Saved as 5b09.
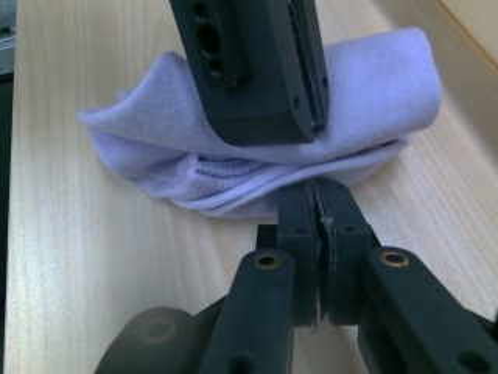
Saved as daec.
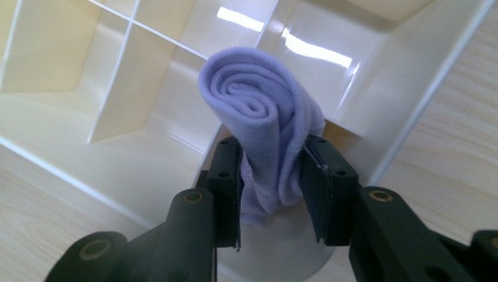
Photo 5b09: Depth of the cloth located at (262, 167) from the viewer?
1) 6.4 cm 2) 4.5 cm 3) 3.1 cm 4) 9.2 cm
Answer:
4
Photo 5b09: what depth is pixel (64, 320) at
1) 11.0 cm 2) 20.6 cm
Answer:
1
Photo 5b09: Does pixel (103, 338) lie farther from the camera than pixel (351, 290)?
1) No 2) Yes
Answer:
2
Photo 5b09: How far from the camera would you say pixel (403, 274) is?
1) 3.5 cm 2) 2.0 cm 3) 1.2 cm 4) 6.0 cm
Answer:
4
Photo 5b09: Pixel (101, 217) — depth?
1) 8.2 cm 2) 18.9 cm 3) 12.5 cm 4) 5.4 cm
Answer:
3
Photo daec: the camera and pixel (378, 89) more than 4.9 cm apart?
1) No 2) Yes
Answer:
2
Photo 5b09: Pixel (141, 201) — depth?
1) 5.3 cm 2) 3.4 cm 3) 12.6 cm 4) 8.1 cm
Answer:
3
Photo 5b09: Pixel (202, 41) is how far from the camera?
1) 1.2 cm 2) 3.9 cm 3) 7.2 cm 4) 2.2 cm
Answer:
3
